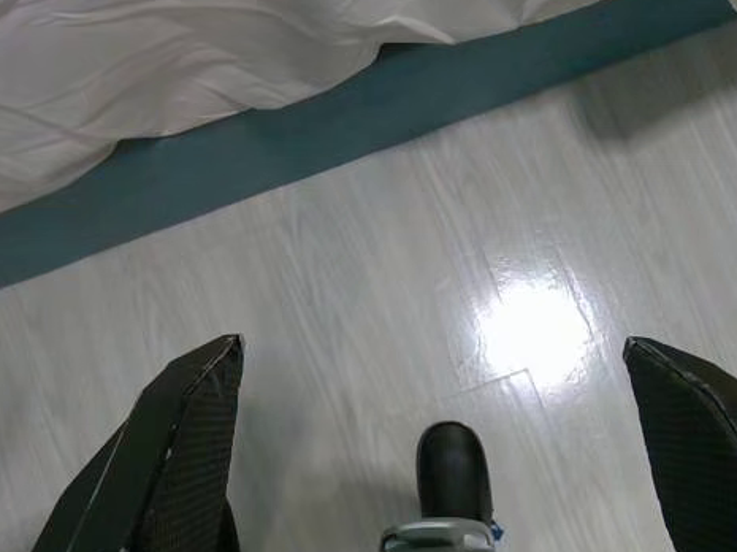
The floor located at (x=400, y=235) sits 0.694 m from the camera.
The camera sees the spot at (x=419, y=378) at a depth of 0.669 m.
Looking at the spot at (x=95, y=270) and the spot at (x=83, y=56), the camera sits closer to the spot at (x=83, y=56).
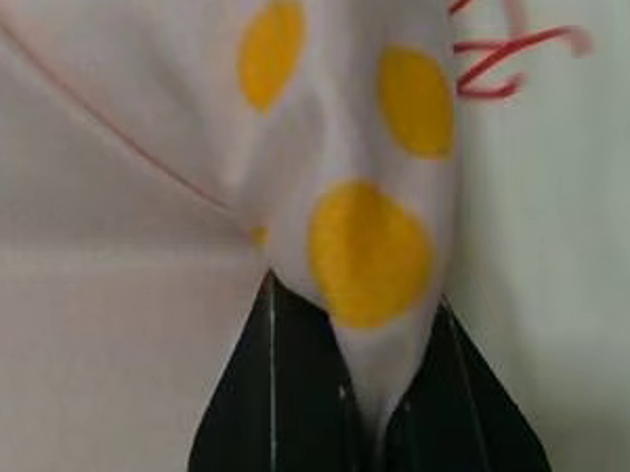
The pillow located at (x=124, y=76) sits 0.105 m from the camera.
The camera sees the spot at (x=40, y=57) at a depth of 0.109 m.
Looking at the spot at (x=370, y=246) and the spot at (x=45, y=324), the camera sits closer to the spot at (x=370, y=246).
